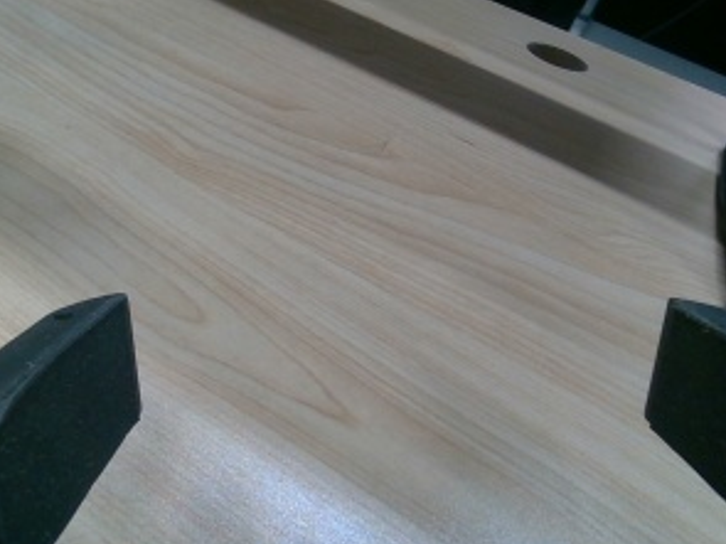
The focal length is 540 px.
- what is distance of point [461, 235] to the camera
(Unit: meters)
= 0.260
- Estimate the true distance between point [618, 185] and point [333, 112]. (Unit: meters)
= 0.183
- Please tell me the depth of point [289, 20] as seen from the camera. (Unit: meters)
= 0.407
